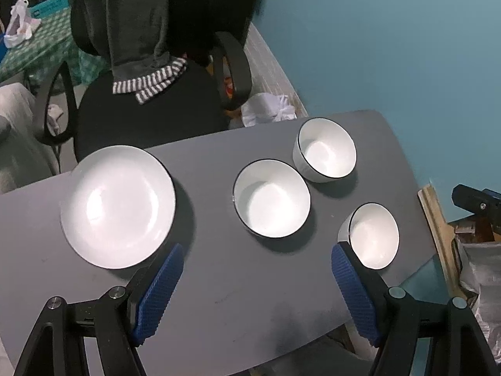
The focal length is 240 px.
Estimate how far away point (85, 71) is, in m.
0.96
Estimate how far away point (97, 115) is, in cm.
57.4
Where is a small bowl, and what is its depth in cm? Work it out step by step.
Location: (271, 196)
Edges: (271, 159), (271, 237)
Span in the image = 237 - 159 = 78 px
Physical span ≈ 11.2 cm
Distance = focal length · physical span / span in the image = 240 · 11.2 / 78 = 34.5 cm
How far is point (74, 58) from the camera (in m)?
0.91
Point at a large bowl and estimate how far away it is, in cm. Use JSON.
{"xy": [118, 205], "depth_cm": 30.7}
